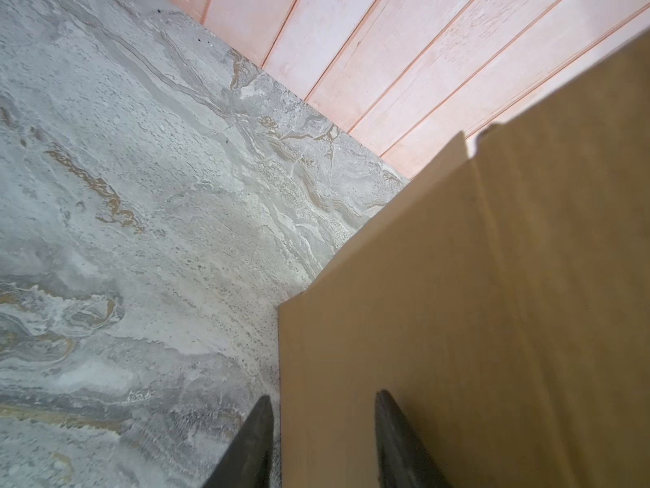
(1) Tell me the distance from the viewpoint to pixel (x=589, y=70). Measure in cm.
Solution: Approximately 6.2 cm.
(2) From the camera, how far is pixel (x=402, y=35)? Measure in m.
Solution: Approximately 0.314 m.
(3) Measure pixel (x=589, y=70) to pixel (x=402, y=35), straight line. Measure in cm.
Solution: Approximately 31.2 cm.
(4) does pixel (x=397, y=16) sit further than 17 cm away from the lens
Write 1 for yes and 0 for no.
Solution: 1
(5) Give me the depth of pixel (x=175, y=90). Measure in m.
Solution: Approximately 0.254 m.
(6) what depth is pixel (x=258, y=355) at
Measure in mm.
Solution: Approximately 218 mm.
